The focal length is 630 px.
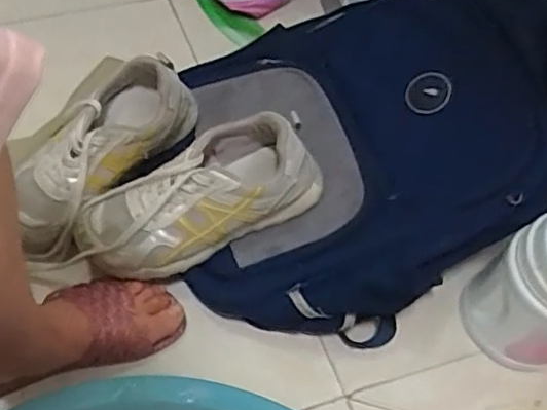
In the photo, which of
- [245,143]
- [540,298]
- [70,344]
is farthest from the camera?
[245,143]

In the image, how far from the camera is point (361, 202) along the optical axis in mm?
655

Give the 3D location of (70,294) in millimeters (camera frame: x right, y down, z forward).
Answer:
(-199, 88, 600)

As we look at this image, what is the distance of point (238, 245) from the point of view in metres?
0.656

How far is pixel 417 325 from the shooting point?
2.265ft

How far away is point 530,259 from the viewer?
1.973 ft

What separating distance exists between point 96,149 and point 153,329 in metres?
0.188

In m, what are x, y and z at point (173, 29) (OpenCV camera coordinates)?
(-0.143, -0.250, 0.894)

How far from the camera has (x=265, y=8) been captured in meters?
0.899

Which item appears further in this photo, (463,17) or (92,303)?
(463,17)

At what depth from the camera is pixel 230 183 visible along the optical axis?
0.592 meters

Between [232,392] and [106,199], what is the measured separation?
0.908ft

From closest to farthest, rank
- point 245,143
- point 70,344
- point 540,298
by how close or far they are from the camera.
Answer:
point 70,344 < point 540,298 < point 245,143

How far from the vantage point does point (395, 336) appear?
672 mm

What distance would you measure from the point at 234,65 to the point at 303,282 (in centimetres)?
28.8

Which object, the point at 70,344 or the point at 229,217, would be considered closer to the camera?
the point at 70,344

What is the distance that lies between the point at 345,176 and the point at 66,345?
324mm

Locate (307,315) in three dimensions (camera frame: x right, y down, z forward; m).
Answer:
(0.032, 0.106, 0.609)

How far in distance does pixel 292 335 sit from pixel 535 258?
0.238 meters

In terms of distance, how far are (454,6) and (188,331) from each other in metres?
0.441

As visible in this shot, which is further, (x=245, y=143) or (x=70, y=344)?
(x=245, y=143)

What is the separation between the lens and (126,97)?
700 millimetres

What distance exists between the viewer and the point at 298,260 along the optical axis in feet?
2.090
